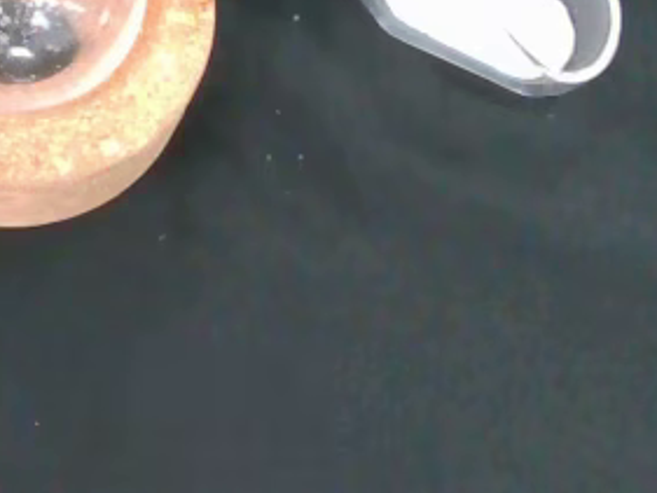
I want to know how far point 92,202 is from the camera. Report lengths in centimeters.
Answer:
28.4 centimeters
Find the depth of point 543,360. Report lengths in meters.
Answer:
0.310 meters
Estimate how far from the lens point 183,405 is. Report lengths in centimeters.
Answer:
28.4 centimeters
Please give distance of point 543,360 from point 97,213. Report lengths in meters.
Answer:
0.099 meters
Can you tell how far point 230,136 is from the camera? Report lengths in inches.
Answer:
11.9 inches
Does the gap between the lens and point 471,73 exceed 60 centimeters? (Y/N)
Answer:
N
